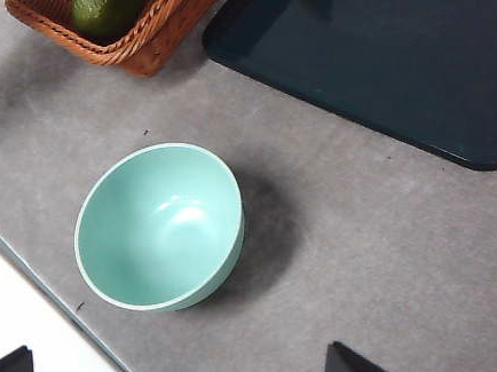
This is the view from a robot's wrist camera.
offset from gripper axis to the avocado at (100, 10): Left by 0.070 m, up by 0.092 m.
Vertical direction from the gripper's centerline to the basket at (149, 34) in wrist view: Up.
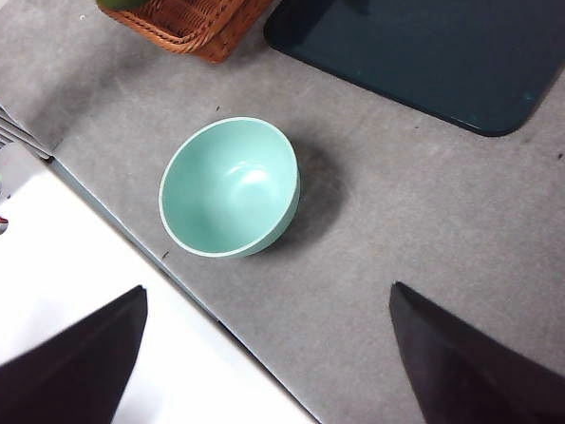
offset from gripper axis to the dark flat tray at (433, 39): Right by 0.144 m, up by 0.062 m.
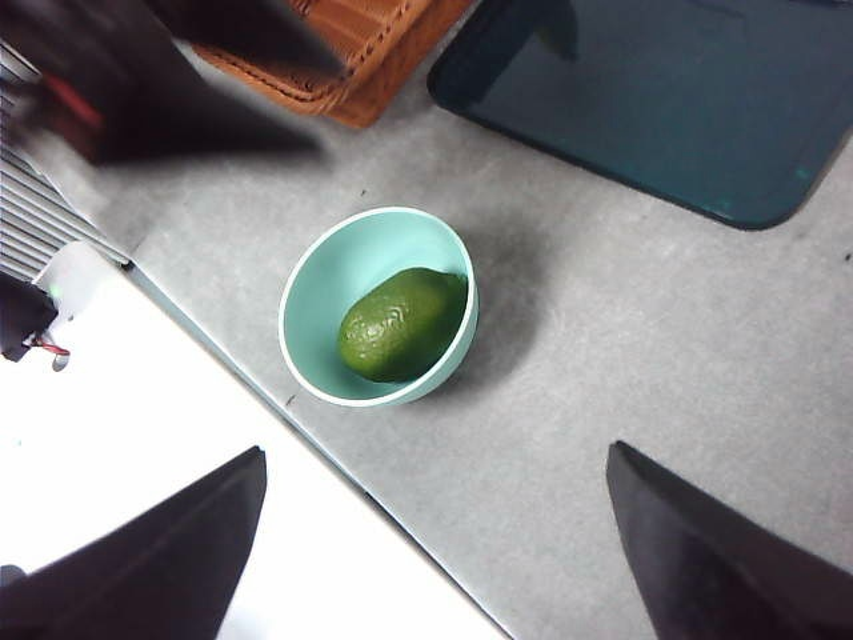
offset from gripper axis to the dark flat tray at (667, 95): Right by 0.141 m, up by 0.066 m.
